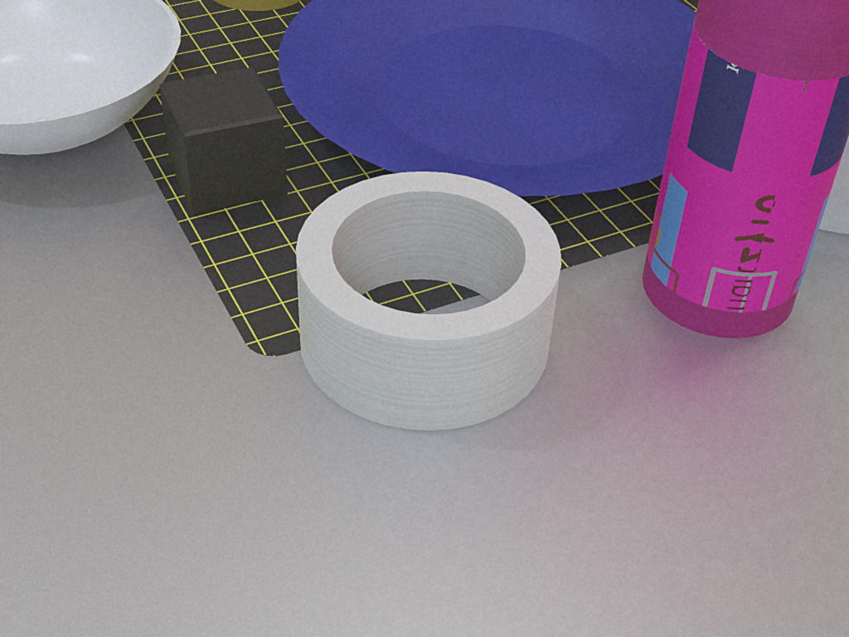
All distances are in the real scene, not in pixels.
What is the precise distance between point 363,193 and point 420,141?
0.116m

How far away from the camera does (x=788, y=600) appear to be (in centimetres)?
41.7

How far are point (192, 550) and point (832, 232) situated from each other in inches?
13.12

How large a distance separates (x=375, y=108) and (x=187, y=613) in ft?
1.008

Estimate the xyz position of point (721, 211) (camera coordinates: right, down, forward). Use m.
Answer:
(0.116, -0.042, 0.474)

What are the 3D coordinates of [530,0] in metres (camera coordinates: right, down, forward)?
(0.062, -0.185, 0.706)

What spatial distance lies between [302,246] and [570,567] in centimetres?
15.9

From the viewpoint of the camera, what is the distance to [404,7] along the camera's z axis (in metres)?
0.692

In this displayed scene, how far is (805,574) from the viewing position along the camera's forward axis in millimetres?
426

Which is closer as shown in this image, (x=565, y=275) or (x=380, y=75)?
(x=565, y=275)

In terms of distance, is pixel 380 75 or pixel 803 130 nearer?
pixel 803 130

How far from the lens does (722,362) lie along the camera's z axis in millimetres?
504

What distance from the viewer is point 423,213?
0.511m

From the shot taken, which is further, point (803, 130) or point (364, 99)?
point (364, 99)

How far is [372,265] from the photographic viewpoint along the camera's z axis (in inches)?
20.46

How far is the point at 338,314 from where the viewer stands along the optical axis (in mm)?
445

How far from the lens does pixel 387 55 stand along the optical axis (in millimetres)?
666

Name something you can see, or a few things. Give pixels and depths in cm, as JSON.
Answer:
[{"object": "plate", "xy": [494, 86], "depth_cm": 64.7}]
